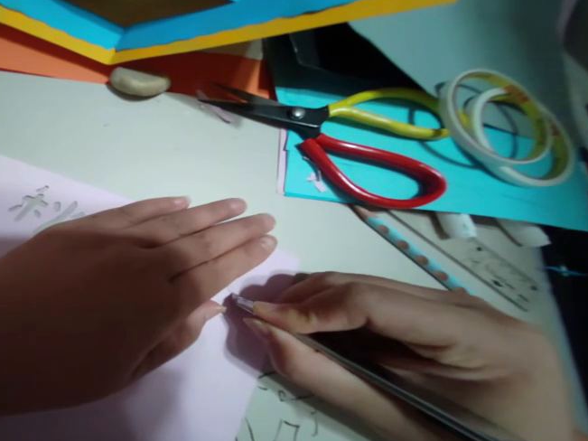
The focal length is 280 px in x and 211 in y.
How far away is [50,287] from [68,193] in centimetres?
6.9

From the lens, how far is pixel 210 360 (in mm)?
141

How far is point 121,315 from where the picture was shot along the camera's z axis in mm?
88

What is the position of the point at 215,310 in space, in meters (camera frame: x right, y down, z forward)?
(-0.034, 0.058, 0.136)

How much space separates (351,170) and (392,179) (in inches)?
1.01

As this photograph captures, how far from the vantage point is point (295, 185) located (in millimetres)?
194

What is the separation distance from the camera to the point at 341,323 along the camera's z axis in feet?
0.42

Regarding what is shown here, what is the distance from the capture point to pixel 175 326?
108 mm

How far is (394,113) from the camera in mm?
241

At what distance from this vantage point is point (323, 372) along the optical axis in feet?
0.42

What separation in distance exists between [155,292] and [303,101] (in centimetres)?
18.9

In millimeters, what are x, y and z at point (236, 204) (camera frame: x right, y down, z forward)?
(-28, -12, 159)

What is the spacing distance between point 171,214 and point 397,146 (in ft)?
0.55

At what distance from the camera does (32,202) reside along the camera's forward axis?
10.1cm

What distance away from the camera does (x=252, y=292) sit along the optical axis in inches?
6.38

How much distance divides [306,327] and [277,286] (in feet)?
0.14

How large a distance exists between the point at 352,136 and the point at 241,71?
0.09 meters

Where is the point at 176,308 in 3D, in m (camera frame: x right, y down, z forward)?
(-0.042, 0.047, 0.106)
